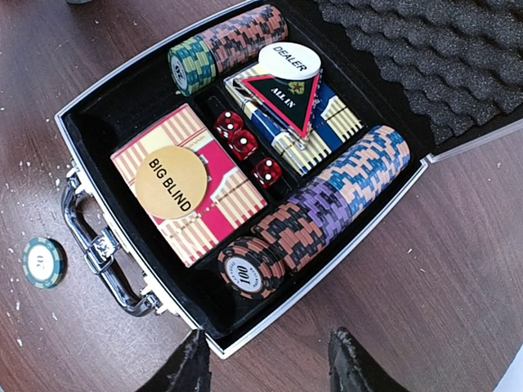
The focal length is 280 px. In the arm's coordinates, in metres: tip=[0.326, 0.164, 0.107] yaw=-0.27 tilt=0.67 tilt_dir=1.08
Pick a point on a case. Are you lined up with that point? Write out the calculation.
Case: at (135, 95)
Going straight down, the gripper lands at: (250, 309)
Offset right in the image ~ -0.091 m
Offset up in the image ~ 0.152 m
Image right, in the arm's axes = (cos(yaw), sin(yaw)) = (cos(-0.27), sin(-0.27)) = (0.964, -0.267)
Image up, in the arm's axes = (-sin(yaw), cos(yaw)) = (0.267, 0.964)
Move = offset right * image right + offset up * image up = -0.091 * (0.964, -0.267) + 0.152 * (0.267, 0.964) = (-0.047, 0.171) m
Goal = tip + move = (0.326, 0.164) + (-0.047, 0.171) = (0.279, 0.335) m
Length of the move = sqrt((-0.047)**2 + 0.171**2) = 0.177 m
Lined up (within 0.02 m)? 0.177 >= 0.02, so no
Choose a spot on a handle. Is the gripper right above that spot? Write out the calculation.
Handle: at (99, 248)
Going straight down, the gripper lands at: (250, 309)
Offset right in the image ~ -0.099 m
Offset up in the image ~ 0.035 m
Image right, in the arm's axes = (cos(yaw), sin(yaw)) = (cos(-0.27), sin(-0.27)) = (0.964, -0.267)
Image up, in the arm's axes = (-sin(yaw), cos(yaw)) = (0.267, 0.964)
Move = offset right * image right + offset up * image up = -0.099 * (0.964, -0.267) + 0.035 * (0.267, 0.964) = (-0.086, 0.060) m
Goal = tip + move = (0.326, 0.164) + (-0.086, 0.060) = (0.240, 0.224) m
Length of the move = sqrt((-0.086)**2 + 0.060**2) = 0.105 m
Lined up (within 0.02 m)? 0.105 >= 0.02, so no
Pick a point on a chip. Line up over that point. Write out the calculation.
Chip: at (44, 260)
Going straight down, the gripper lands at: (250, 309)
Offset right in the image ~ -0.158 m
Offset up in the image ~ 0.022 m
Image right, in the arm's axes = (cos(yaw), sin(yaw)) = (cos(-0.27), sin(-0.27)) = (0.964, -0.267)
Image up, in the arm's axes = (-sin(yaw), cos(yaw)) = (0.267, 0.964)
Move = offset right * image right + offset up * image up = -0.158 * (0.964, -0.267) + 0.022 * (0.267, 0.964) = (-0.146, 0.063) m
Goal = tip + move = (0.326, 0.164) + (-0.146, 0.063) = (0.180, 0.227) m
Length of the move = sqrt((-0.146)**2 + 0.063**2) = 0.159 m
Already lined up (within 0.02 m)? 0.159 >= 0.02, so no
